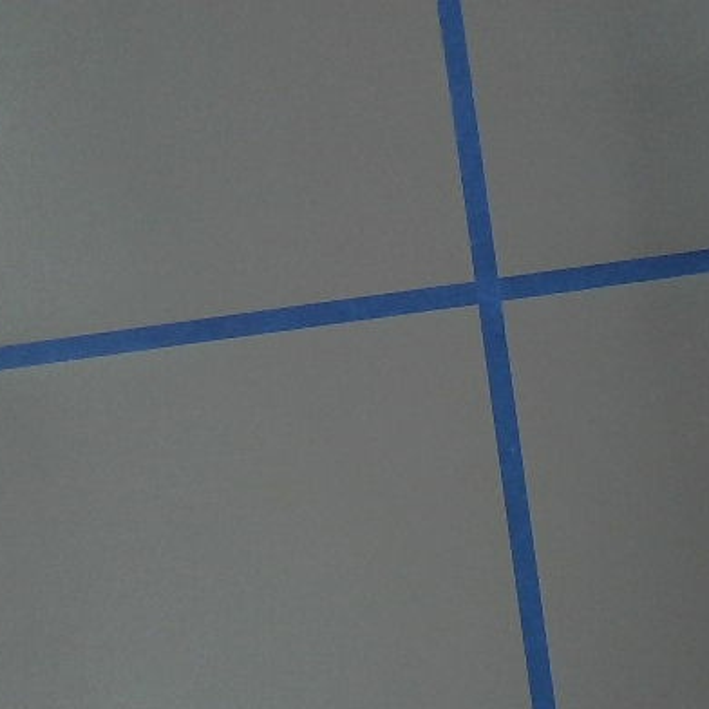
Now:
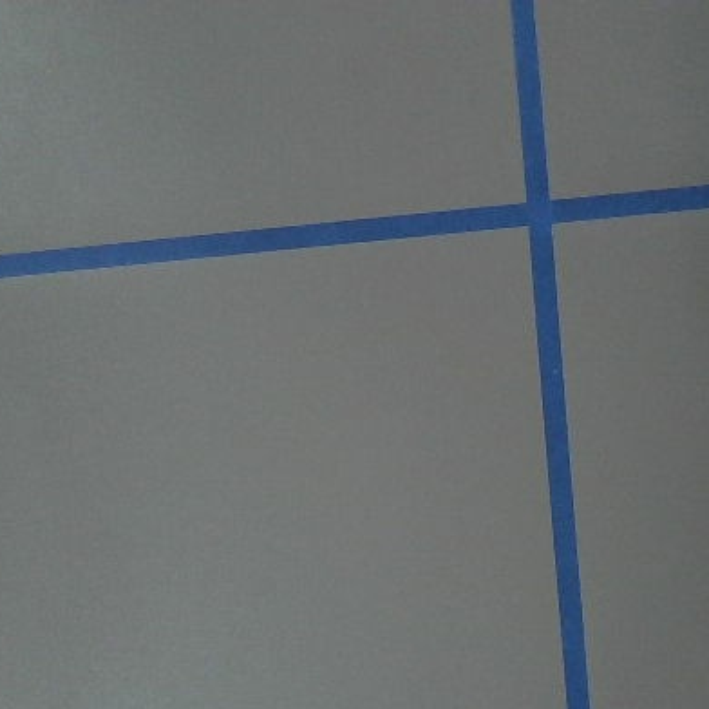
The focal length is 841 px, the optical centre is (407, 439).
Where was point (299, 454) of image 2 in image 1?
[255, 547]
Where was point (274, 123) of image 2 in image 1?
[213, 211]
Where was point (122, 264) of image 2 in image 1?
[62, 360]
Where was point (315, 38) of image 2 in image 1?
[252, 124]
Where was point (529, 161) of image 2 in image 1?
[475, 239]
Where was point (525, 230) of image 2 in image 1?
[475, 308]
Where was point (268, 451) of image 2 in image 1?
[223, 545]
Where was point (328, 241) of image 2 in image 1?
[275, 328]
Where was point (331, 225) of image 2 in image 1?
[278, 311]
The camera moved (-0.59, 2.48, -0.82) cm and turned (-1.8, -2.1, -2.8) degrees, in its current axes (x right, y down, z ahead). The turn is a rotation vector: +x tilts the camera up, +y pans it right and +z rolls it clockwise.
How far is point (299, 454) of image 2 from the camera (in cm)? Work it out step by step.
Same point in image 1: (255, 547)
Lens distortion: small
With the camera's turn undone = (255, 547) rotated by (1.8, 2.1, 2.8) degrees = (283, 513)
Shift in y = 513 - 454 = 59 px
Pixels from centre = 513 - 439 = 74 px
Depth = (focal length × move down - pixels from centre × move ahead) / shift = (841 × 2.48 - 74 × (-0.82)) / 59 = (2085.68 - (-60.68)) / 59 = 2146.36 / 59 = 36.4 cm
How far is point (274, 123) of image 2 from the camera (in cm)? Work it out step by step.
Same point in image 1: (213, 211)
Lens distortion: small
With the camera's turn undone = (213, 211) rotated by (1.8, 2.1, 2.8) degrees = (256, 176)
Shift in y = 176 - 123 = 53 px
Pixels from centre = 176 - 439 = -263 px
Depth = (focal length × move down - pixels from centre × move ahead) / shift = (841 × 2.48 - (-263) × (-0.82)) / 53 = (2085.68 - 215.66) / 53 = 1870.02 / 53 = 35.3 cm
